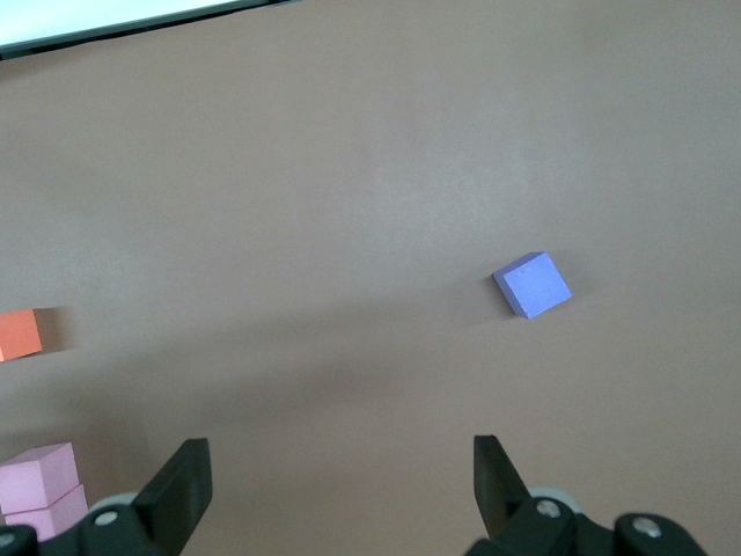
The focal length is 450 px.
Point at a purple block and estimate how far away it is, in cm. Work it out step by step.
Location: (530, 283)
Opposite edges: (518, 260), (546, 309)
Span in pixels = √((546 − 518)² + (309 − 260)²) = 56 px
Actual span ≈ 6.7 cm
Distance = focal length × actual span ÷ span in pixels = 450 × 6.7 ÷ 56 = 53.8 cm
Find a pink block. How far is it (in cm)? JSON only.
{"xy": [37, 477], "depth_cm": 55.4}
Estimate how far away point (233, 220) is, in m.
0.60
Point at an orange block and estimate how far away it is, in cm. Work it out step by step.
Location: (19, 330)
Opposite edges: (14, 313), (21, 356)
Span in pixels = √((21 − 14)² + (356 − 313)²) = 44 px
Actual span ≈ 5.7 cm
Distance = focal length × actual span ÷ span in pixels = 450 × 5.7 ÷ 44 = 58.3 cm
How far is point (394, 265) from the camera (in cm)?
59.0
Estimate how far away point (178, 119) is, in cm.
59.0
